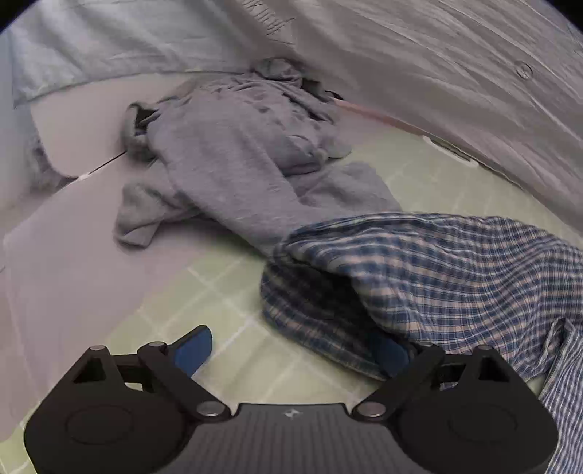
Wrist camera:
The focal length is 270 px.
Question: Which of these two is further from the camera: the spot at pixel column 452, row 204, the spot at pixel column 222, row 272? Reply in plain English.
Answer: Of the pair the spot at pixel column 452, row 204 and the spot at pixel column 222, row 272, the one farther out is the spot at pixel column 452, row 204.

Question: What distance separates the grey sweatshirt at column 233, row 160 from the camera? Reply in plain English.
Answer: The grey sweatshirt at column 233, row 160 is at a depth of 193 millimeters.

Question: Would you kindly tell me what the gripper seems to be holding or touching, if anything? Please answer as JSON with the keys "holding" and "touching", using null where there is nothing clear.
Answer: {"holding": null, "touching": "dark blue checked cloth"}

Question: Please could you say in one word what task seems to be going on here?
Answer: Folding

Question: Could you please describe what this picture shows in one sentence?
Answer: A black gripper with two open fingers reaches over a pale green surface where a dark blue checked cloth and a crumpled grey cloth are lying, with pale sheeting behind them.

